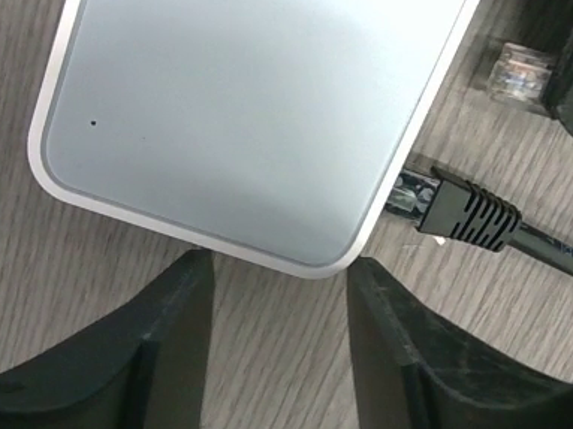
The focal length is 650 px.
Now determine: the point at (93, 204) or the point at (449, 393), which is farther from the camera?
The point at (93, 204)
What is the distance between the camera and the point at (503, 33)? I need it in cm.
14.2 centimeters
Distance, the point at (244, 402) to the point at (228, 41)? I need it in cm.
10.0 centimeters
